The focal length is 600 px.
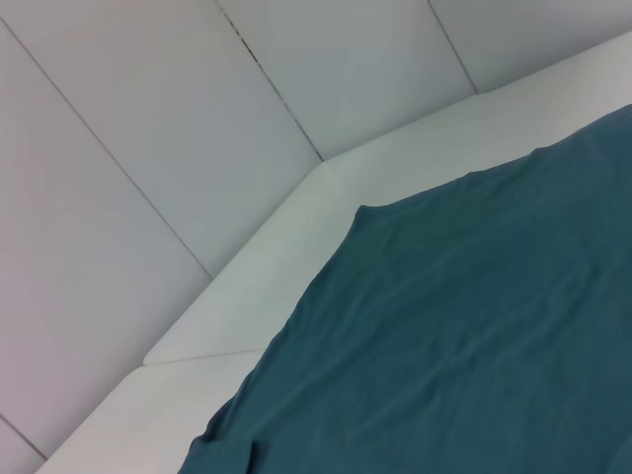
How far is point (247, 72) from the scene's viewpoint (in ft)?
3.894

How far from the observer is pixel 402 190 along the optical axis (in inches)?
33.66

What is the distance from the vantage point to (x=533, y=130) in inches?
29.31

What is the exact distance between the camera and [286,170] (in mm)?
1237

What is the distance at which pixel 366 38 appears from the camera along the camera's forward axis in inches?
41.03

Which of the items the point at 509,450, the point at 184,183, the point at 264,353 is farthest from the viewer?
the point at 184,183

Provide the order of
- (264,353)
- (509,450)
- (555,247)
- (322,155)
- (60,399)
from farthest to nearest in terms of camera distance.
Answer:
(322,155), (60,399), (264,353), (555,247), (509,450)

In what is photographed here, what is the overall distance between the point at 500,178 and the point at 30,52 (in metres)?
0.708

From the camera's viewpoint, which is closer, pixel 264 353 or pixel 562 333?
pixel 562 333

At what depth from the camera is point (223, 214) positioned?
1122mm

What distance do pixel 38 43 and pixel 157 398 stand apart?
564 mm

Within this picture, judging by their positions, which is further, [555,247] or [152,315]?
[152,315]

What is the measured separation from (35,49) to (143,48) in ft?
0.595

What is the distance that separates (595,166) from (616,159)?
0.019 metres

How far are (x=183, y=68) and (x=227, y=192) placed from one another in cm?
23.4

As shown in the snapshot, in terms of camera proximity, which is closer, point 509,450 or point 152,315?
point 509,450

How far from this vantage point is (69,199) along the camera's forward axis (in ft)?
3.067

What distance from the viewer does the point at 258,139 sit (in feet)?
3.909

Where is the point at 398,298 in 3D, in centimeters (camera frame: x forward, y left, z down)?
(59.4, -7.6, 5.8)

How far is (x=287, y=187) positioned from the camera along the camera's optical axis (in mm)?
1236

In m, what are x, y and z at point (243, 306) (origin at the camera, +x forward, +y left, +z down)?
(0.855, 0.112, 0.095)

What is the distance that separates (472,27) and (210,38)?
0.485 meters

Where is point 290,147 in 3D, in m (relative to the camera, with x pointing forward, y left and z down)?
(1.250, 0.064, -0.194)
